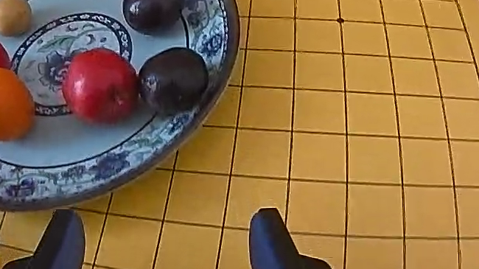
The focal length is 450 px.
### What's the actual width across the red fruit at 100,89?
~1.2 in

